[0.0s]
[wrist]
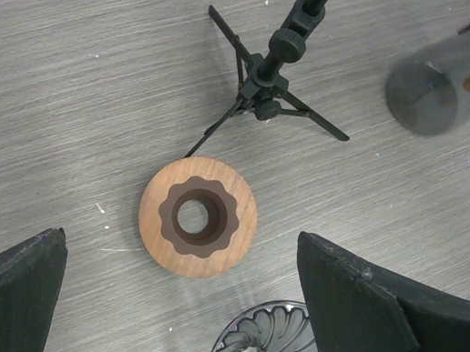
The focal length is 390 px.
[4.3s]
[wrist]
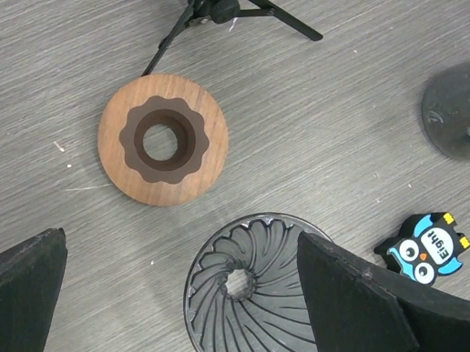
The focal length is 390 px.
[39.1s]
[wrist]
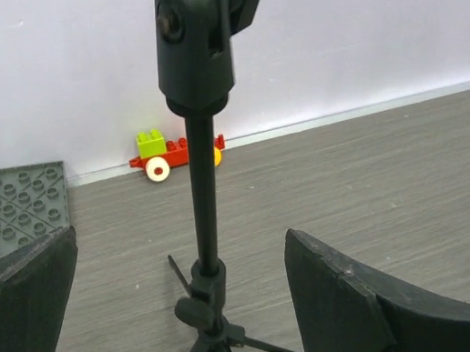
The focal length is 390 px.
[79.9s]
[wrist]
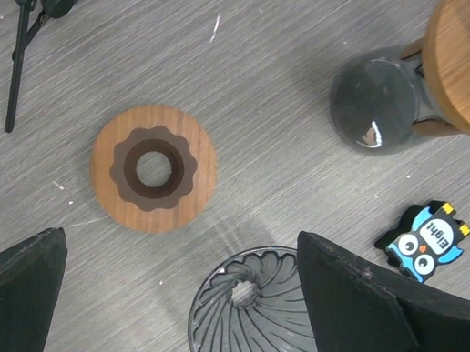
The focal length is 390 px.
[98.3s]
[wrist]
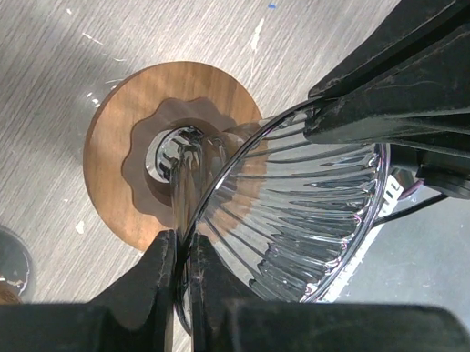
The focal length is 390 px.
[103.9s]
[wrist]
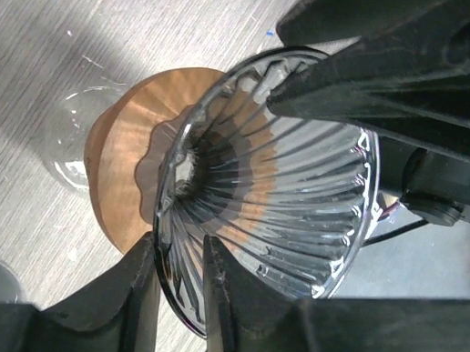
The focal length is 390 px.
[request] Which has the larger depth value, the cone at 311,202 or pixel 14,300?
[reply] I'd go with pixel 14,300.
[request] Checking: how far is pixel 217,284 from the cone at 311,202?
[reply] Straight line: 3.8 in.
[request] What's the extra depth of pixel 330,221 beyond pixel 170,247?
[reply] By about 1.6 in.
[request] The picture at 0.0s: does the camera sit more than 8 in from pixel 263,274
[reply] yep
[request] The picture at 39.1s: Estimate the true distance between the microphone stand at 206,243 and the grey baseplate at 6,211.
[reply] 12.8 in
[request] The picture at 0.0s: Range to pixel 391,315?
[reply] That's 3.3 in.
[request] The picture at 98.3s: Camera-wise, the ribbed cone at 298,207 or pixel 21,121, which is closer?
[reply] It's the ribbed cone at 298,207.
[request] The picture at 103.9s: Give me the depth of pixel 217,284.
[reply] The camera is 3.6 in from pixel 217,284.
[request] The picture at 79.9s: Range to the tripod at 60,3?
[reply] Somewhere near 10.1 in.
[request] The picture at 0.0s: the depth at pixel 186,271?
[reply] It's roughly 12.4 in from the lens.
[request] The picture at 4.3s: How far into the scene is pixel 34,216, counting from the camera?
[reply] Pixel 34,216 sits about 11.4 in away.
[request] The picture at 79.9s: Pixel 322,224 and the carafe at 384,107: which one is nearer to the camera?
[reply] The carafe at 384,107, it seems.
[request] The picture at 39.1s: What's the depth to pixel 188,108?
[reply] Approximately 5.0 in.
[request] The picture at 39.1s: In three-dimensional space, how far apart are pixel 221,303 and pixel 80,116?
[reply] That's roughly 11.9 in.
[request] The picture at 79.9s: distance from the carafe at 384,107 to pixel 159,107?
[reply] approx 6.4 in
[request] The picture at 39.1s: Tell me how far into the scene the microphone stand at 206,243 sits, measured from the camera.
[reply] I'd say 7.5 in.
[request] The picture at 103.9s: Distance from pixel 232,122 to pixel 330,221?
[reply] Close to 2.4 in.
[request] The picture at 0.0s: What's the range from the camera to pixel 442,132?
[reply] I'd say 16.9 in.
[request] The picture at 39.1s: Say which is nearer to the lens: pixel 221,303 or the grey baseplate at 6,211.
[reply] The closer one is pixel 221,303.
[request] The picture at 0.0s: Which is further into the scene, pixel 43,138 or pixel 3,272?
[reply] I think pixel 43,138.
